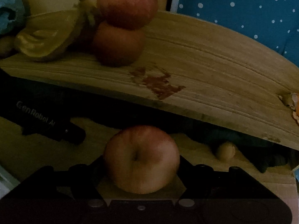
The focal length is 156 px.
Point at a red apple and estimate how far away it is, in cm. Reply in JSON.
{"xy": [141, 159], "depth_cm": 10.6}
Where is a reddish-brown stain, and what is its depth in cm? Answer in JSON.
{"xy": [158, 81], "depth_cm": 17.3}
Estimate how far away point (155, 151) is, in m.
0.10
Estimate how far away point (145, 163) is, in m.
0.10
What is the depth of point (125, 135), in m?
0.12
